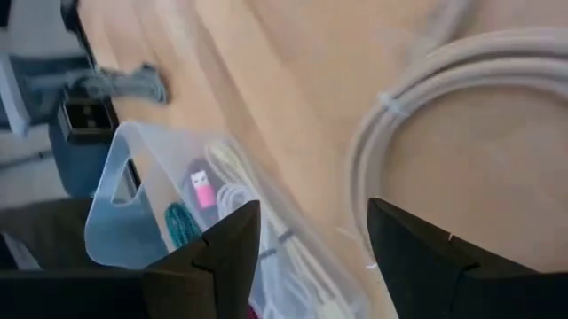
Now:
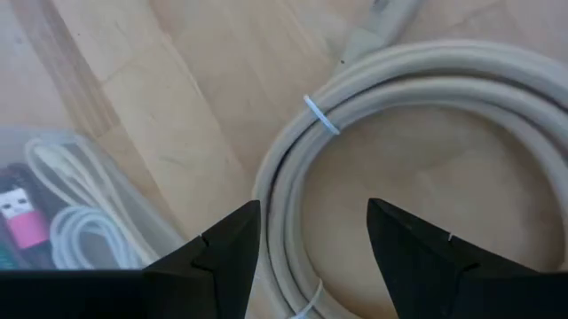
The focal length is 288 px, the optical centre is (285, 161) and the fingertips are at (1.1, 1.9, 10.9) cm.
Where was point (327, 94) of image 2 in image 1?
[396, 87]
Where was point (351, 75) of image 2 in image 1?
[411, 72]
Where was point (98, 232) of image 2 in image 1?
[242, 200]
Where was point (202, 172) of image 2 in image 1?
[310, 157]
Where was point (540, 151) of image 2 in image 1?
out of view
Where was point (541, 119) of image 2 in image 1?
out of view
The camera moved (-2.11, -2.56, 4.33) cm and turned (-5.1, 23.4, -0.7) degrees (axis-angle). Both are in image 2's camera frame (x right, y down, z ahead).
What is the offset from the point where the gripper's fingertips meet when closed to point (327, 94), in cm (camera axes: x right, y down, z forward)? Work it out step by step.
Same point in image 1: (396, 87)
Lens distortion: small
Without the rotation = (396, 87) rotated by (5.1, -23.4, 0.7) degrees = (275, 65)
Parallax in x = 275 - 327 = -52 px
Pixels from centre = 275 - 285 = -10 px
Depth = (focal length · move right - pixels from centre · move ahead) / parallax = (288 · (-2.11) - (-10) · 4.33) / (-52) = (-607.68 - (-43.3)) / (-52) = -564.38 / (-52) = 10.9 cm
Right of the camera = (x - centre x) · depth / focal length = (327 - 285) · 10.9 / 288 = 1.6 cm
Down from the camera = (y - centre y) · depth / focal length = (94 - 161) · 10.9 / 288 = -2.5 cm
Offset = (right, down, depth) - fingertips = (1.6, -2.5, 10.9) - (1.1, 1.9, 10.9) = (0.5, -4.4, 0.0) cm
Between the fingers? no
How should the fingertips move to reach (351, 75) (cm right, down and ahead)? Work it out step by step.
Same point in image 1: (411, 72)
Lens distortion: small
Without the rotation = (411, 72) rotated by (5.1, -23.4, 0.7) degrees = (289, 53)
Parallax in x = 289 - 351 = -62 px
Pixels from centre = 289 - 285 = 4 px
Depth = (focal length · move right - pixels from centre · move ahead) / parallax = (288 · (-2.11) - 4 · 4.33) / (-62) = (-607.68 - 17.32) / (-62) = -625 / (-62) = 10.1 cm
Right of the camera = (x - centre x) · depth / focal length = (351 - 285) · 10.1 / 288 = 2.3 cm
Down from the camera = (y - centre y) · depth / focal length = (75 - 161) · 10.1 / 288 = -3.0 cm
Offset = (right, down, depth) - fingertips = (2.3, -3.0, 10.1) - (1.1, 1.9, 10.9) = (1.2, -4.9, -0.8) cm
Between the fingers? no
